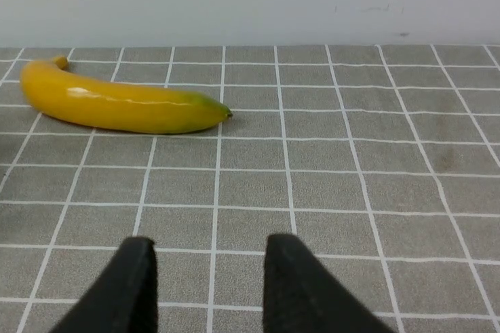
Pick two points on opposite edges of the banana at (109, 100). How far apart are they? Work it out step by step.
True size ≈ 16.2 cm
Opposite edges: (20, 77), (212, 128)
Apparent size = √((212 − 20)² + (128 − 77)²) = 199 px
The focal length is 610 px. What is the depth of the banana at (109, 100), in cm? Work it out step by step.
Depth = focal length × true size / apparent size = 610 × 16.2 / 199 = 49.7 cm
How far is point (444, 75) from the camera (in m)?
0.53
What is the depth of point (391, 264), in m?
0.34
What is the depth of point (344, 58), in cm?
56.7
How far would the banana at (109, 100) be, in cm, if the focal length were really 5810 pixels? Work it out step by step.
Depth = focal length × true size / apparent size = 5810 × 16.2 / 199 = 473.0 cm
